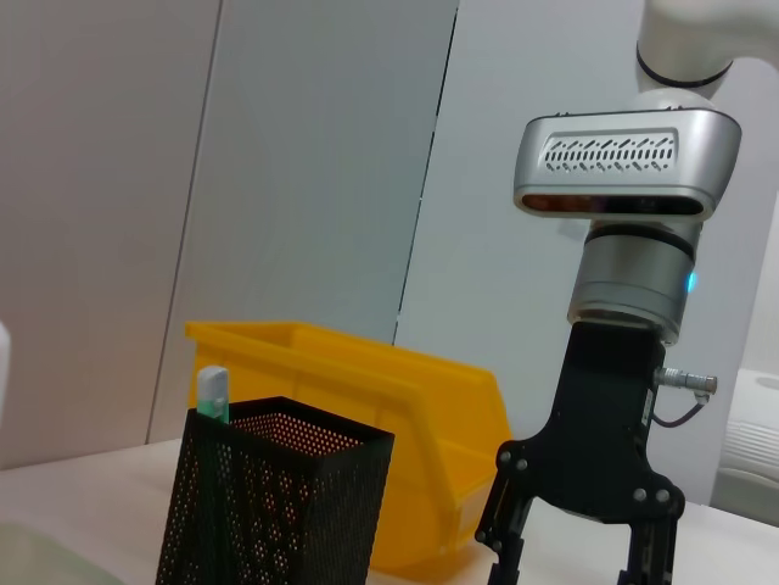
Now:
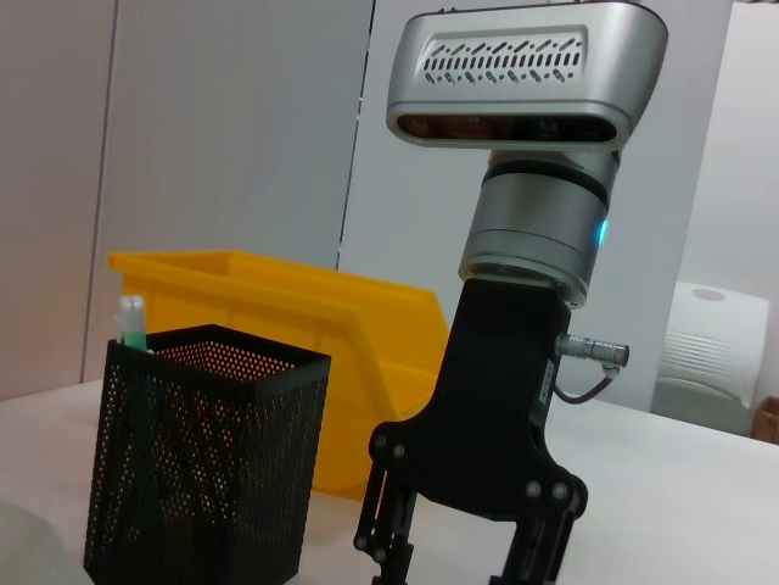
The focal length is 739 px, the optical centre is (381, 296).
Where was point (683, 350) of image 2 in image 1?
[746, 440]
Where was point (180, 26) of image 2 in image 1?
[263, 112]
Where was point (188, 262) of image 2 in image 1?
[256, 332]
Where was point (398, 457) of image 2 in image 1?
moved
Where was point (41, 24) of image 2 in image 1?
[139, 109]
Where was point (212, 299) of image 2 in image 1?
[279, 370]
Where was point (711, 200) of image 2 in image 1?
[776, 287]
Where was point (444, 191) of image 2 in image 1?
[504, 271]
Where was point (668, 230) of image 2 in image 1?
[732, 320]
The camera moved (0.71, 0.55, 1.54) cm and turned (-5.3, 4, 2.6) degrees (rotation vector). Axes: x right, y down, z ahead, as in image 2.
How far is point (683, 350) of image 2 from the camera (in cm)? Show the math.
Match in image 1: (746, 440)
Lens distortion: small
With the camera's turn undone = (746, 440) rotated by (5.3, -4, -2.6) degrees = (684, 352)
Parallax in y = 352 - 350 = 2 px, too small to triangulate
Estimated depth ~ 268.2 cm
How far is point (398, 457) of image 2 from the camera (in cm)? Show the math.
Match in image 1: it moved, so can't triangulate
Estimated depth ~ 26.2 cm
